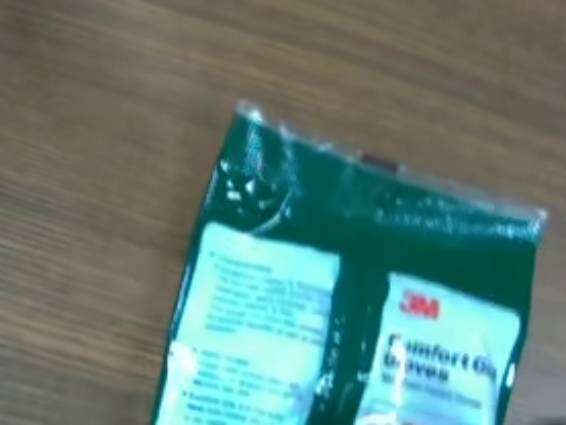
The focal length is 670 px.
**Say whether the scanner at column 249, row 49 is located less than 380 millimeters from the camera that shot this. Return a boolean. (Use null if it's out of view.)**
null

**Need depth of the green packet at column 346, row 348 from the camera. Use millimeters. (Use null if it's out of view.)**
241 millimeters

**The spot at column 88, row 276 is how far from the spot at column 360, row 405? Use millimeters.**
108 millimeters

